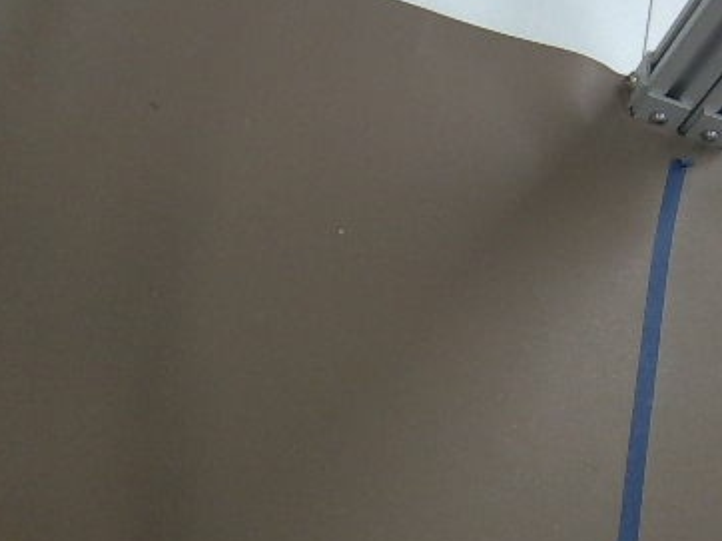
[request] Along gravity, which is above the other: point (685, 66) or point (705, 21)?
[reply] point (705, 21)
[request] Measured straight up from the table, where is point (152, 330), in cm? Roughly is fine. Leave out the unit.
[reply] 0
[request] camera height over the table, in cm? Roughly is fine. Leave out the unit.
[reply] 42
